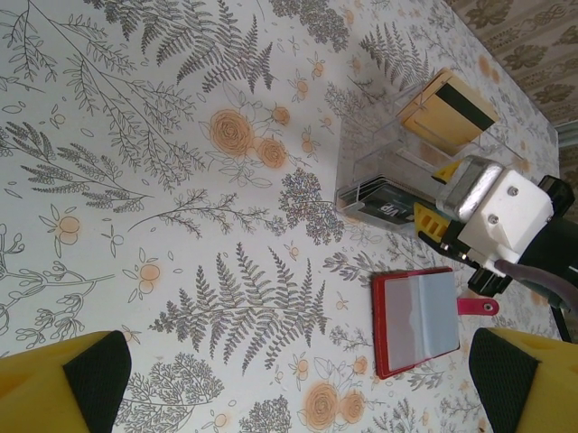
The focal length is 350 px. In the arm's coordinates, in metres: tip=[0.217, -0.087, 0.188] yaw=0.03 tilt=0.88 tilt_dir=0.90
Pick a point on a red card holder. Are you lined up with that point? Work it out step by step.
Red card holder: at (377, 284)
Spot straight below the gripper: (135, 308)
Gap right in the picture ~ 0.231 m
Gap up in the picture ~ 0.012 m
Picture right, in the arm's axes = (cos(yaw), sin(yaw)) = (cos(0.03), sin(0.03)) = (1.000, 0.030)
Picture up, in the arm's axes = (-sin(yaw), cos(yaw)) = (-0.030, 1.000)
Move = gap right * picture right + gap up * picture up = 0.231 * (1.000, 0.030) + 0.012 * (-0.030, 1.000) = (0.231, 0.019) m
Goal = tip + move = (0.217, -0.087) + (0.231, 0.019) = (0.448, -0.068) m
Distance to move = sqrt(0.231**2 + 0.019**2) = 0.232 m
Lined up (within 0.02 m)? 0.232 >= 0.02, so no
